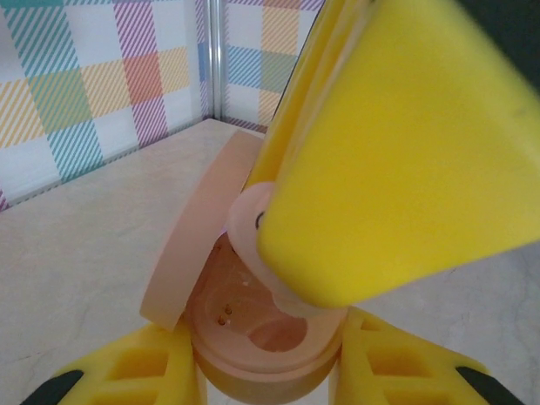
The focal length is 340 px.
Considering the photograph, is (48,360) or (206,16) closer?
(48,360)

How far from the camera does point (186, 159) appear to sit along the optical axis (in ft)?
2.162

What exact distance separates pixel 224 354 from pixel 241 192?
3.4cm

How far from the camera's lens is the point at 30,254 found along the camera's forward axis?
424 millimetres

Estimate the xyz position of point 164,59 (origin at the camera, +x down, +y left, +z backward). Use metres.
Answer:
(-0.298, 0.221, -0.708)

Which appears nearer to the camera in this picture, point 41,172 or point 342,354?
point 342,354

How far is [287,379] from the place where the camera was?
6.8 cm

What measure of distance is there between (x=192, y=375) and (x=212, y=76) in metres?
0.853

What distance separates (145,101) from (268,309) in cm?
70.8

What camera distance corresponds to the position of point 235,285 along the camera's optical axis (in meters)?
0.082

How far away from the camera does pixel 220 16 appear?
76.7 centimetres

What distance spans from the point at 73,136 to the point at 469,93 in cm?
66.2

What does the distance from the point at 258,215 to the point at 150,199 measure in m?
0.514

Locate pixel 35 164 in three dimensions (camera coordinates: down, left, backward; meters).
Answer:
(-0.061, 0.375, -0.535)

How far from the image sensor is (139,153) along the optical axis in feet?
2.198

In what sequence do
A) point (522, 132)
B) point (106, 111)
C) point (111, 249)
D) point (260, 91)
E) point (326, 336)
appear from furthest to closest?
point (260, 91) → point (106, 111) → point (111, 249) → point (326, 336) → point (522, 132)

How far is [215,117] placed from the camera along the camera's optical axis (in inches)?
35.14

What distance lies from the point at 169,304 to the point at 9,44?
57.3 centimetres

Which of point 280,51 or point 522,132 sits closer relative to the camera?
point 522,132

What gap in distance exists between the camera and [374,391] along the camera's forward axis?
0.056 m

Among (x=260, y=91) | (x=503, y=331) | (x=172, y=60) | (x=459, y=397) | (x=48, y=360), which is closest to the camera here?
(x=459, y=397)

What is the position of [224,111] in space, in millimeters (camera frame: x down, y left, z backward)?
(-238, 120, -898)

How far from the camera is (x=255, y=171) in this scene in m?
0.068
